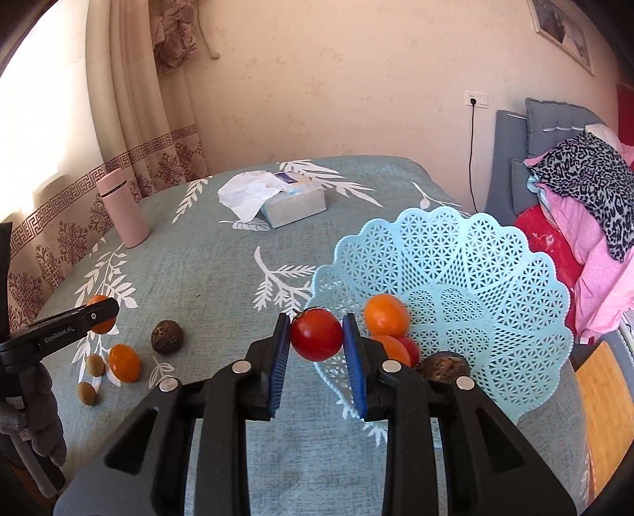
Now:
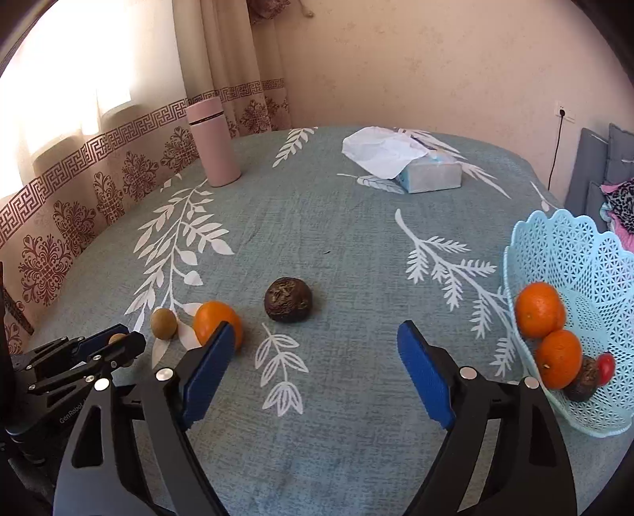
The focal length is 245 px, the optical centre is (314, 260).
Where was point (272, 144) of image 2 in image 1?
[175, 199]
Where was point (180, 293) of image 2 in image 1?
[105, 341]
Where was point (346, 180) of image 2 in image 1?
[224, 226]
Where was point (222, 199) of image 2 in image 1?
[132, 260]
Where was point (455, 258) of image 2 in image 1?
[300, 282]
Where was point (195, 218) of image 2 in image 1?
[114, 279]
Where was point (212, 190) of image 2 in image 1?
[127, 252]
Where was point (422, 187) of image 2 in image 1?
[285, 220]
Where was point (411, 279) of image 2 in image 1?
[256, 307]
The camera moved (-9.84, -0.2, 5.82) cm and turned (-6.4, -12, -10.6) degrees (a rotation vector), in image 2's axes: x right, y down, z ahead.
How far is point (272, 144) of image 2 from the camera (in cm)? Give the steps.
In image 1: (175, 199)
Lens distortion: too large to triangulate
Depth by eye ~ 49.2 cm
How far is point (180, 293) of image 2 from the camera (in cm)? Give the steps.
In image 1: (105, 341)
Lens distortion: too large to triangulate
Depth by eye ~ 22.5 cm
